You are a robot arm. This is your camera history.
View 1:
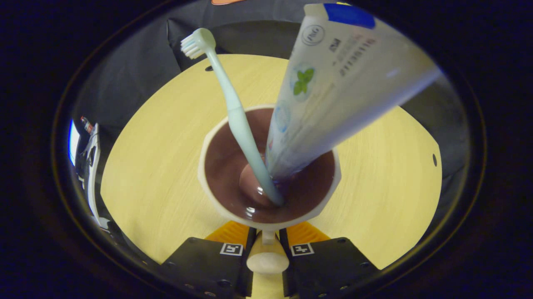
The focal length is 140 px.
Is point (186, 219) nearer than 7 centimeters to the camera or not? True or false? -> false
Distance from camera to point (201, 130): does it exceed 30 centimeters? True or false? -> false
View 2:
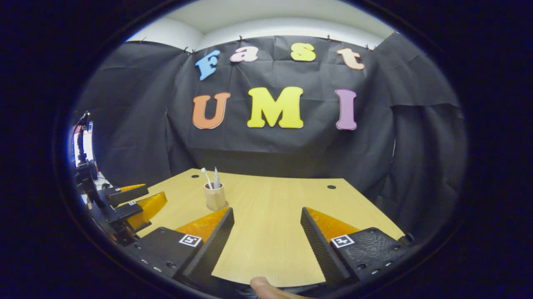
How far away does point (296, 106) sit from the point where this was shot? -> 71.2 centimeters
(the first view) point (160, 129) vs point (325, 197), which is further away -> point (160, 129)
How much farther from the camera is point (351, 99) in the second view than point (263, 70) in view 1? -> 35.6 centimeters
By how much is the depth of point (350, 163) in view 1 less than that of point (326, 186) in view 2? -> 48.1 centimeters
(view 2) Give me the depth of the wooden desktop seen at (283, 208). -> 48.0 centimeters
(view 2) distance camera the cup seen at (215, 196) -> 41.9 centimeters
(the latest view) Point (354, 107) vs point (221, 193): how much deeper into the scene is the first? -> 20.0 centimeters
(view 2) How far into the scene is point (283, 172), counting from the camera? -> 80.1 centimeters
